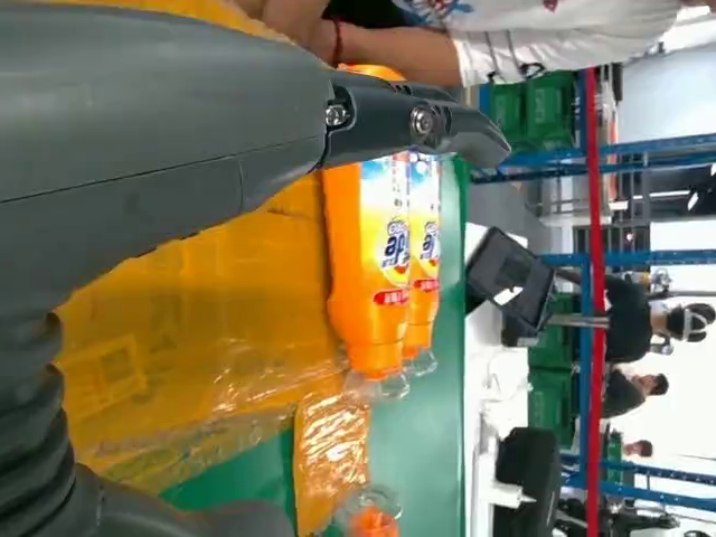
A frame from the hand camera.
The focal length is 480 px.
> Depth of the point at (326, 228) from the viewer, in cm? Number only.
47.9
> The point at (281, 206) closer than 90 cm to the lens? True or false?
True.
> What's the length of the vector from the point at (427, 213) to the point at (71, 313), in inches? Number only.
13.6
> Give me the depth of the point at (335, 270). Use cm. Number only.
45.4
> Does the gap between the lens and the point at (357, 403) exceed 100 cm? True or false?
False.
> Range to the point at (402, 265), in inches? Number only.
18.1
